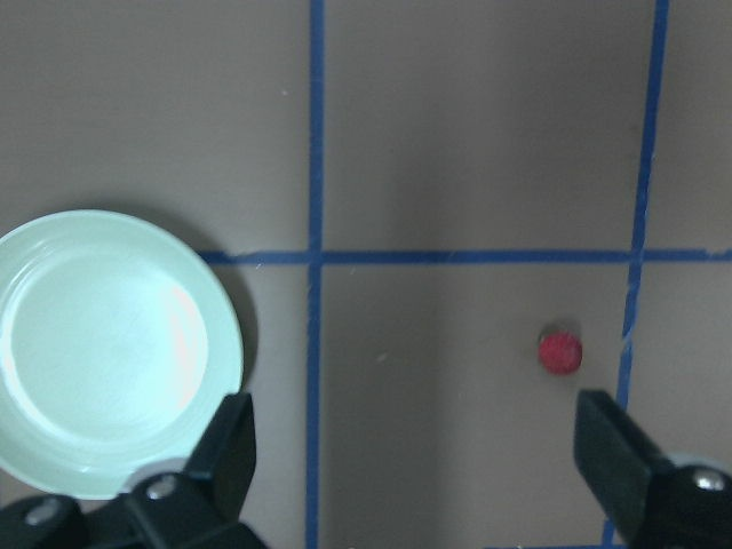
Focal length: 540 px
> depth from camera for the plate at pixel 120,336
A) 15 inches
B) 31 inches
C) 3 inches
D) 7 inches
A
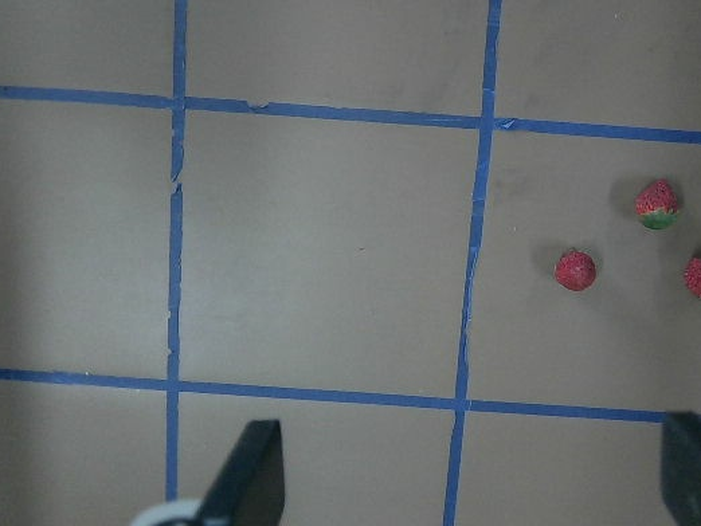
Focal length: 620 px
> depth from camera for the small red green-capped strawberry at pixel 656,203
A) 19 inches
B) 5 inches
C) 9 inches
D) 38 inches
A
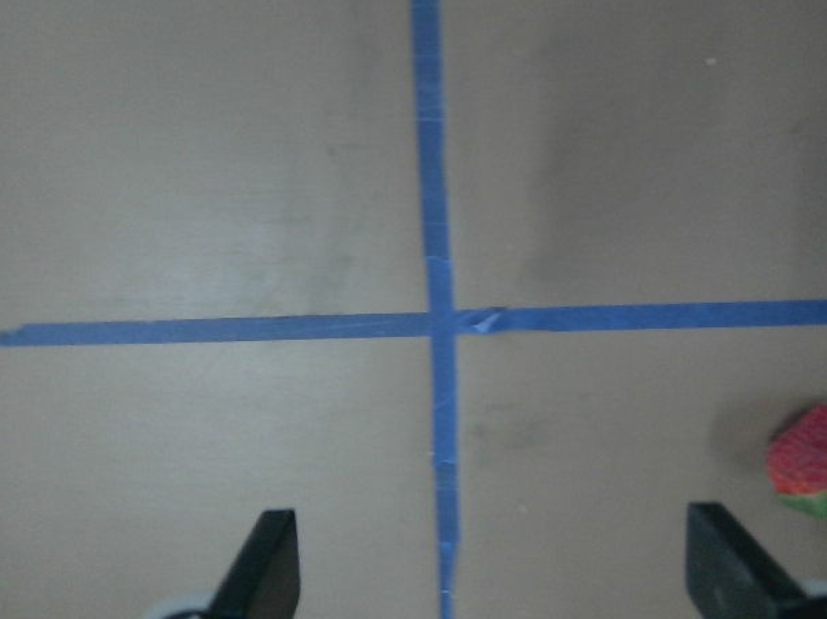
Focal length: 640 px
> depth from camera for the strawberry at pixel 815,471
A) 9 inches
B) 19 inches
A
